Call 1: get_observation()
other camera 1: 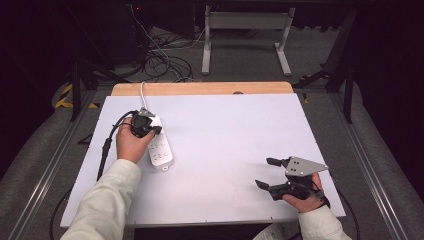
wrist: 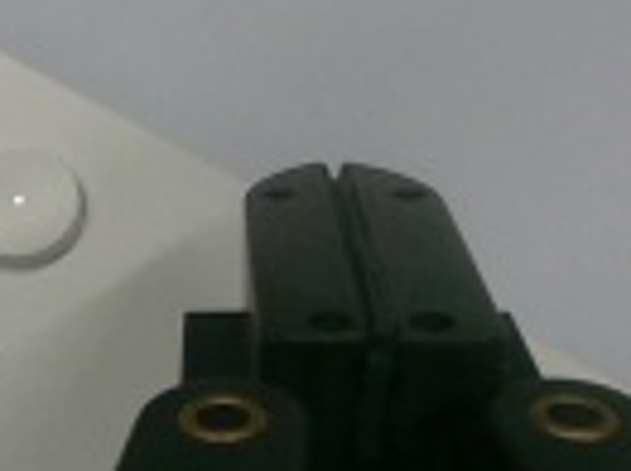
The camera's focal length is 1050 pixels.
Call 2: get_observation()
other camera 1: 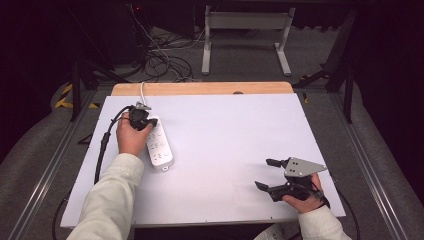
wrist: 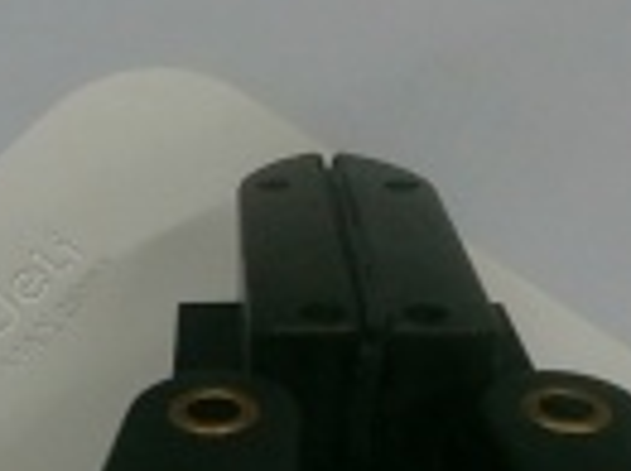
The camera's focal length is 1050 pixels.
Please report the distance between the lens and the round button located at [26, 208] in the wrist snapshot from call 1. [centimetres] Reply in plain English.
From the look of it, the round button located at [26, 208] in the wrist snapshot from call 1 is 12.3 centimeters from the camera.
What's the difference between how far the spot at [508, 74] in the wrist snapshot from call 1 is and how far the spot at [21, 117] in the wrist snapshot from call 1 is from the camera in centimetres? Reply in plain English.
The depth of the spot at [508, 74] in the wrist snapshot from call 1 minus the depth of the spot at [21, 117] in the wrist snapshot from call 1 comes out to 4.1 centimeters.
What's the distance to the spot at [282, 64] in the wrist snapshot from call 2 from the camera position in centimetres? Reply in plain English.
The depth of the spot at [282, 64] in the wrist snapshot from call 2 is 16.6 centimeters.
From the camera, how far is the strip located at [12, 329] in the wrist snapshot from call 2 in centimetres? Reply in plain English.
Looking through the camera, the strip located at [12, 329] in the wrist snapshot from call 2 is about 11.1 centimeters away.
